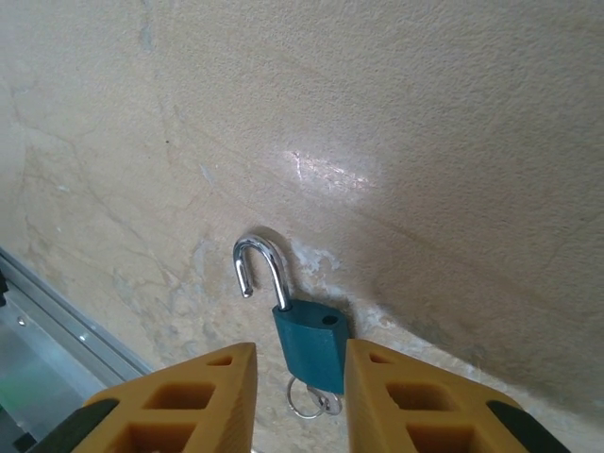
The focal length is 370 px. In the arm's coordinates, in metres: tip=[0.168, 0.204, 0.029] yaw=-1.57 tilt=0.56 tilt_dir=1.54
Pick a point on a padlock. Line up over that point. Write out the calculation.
Padlock: at (311, 347)
Where the gripper would land: (333, 321)
Offset right in the picture ~ -0.005 m
Offset up in the picture ~ -0.010 m
Picture right, in the arm's axes = (cos(yaw), sin(yaw)) = (cos(-1.57), sin(-1.57)) = (0.001, -1.000)
Picture up, in the arm's axes = (-sin(yaw), cos(yaw)) = (1.000, 0.001)
Move = offset right * picture right + offset up * picture up = -0.005 * (0.001, -1.000) + (-0.010) * (1.000, 0.001) = (-0.010, 0.005) m
Target = tip + move = (0.168, 0.204) + (-0.010, 0.005) = (0.158, 0.209) m
Distance to move = sqrt((-0.010)**2 + 0.005**2) = 0.011 m
Lined up already (within 0.02 m)? 0.011 < 0.02, so yes
